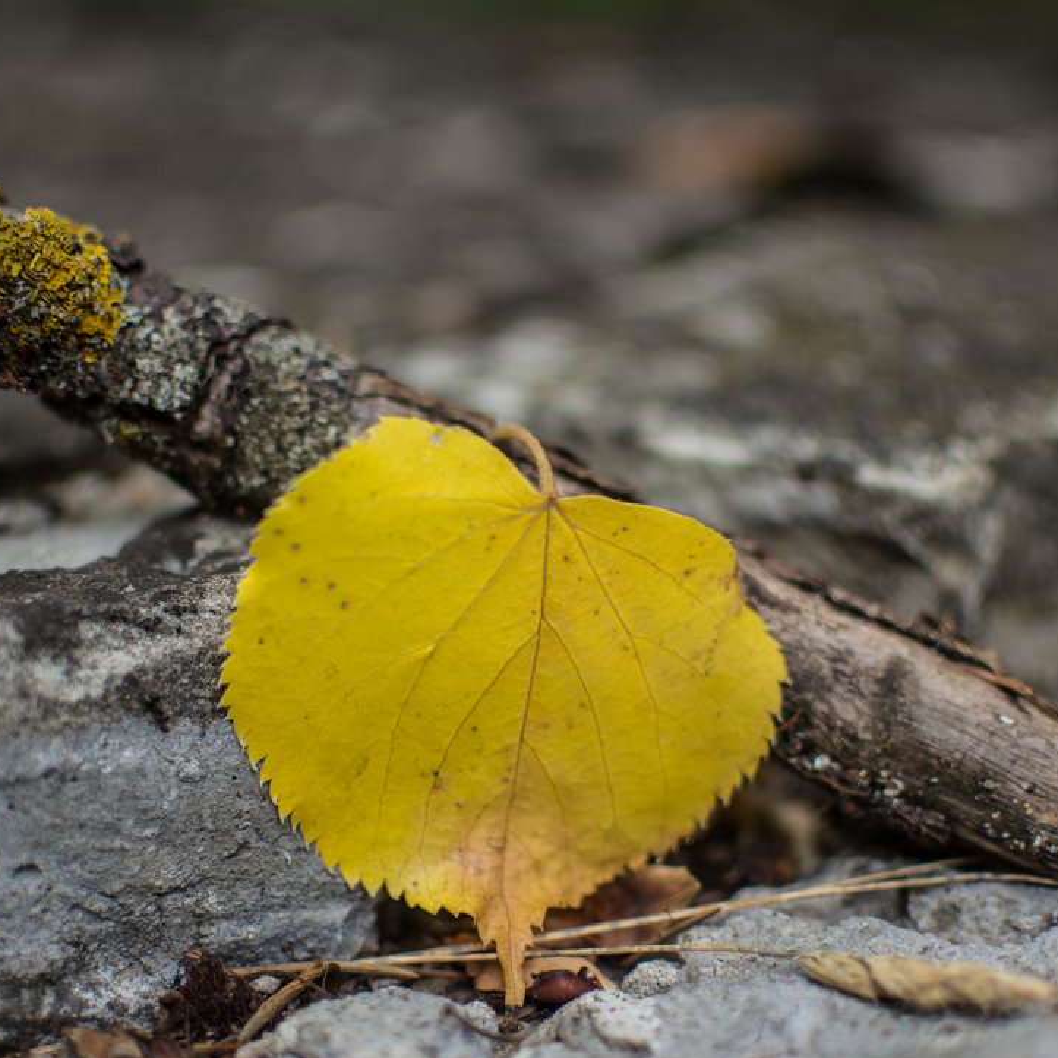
In this image, the depth of the point at x=305, y=572 is roughly 4.9 inches.
The distance of the dried plant stem @ x=710, y=909 from the point at x=523, y=987 is about 1.0 inches.
Between the brown dried leaf @ x=929, y=984 and the dried plant stem @ x=710, y=909, the lens is nearest to the brown dried leaf.
In camera coordinates, the tree branch bark has a depth of 5.5 inches.
Along the camera's viewing axis, the yellow lichen on branch is 5.2 inches out.
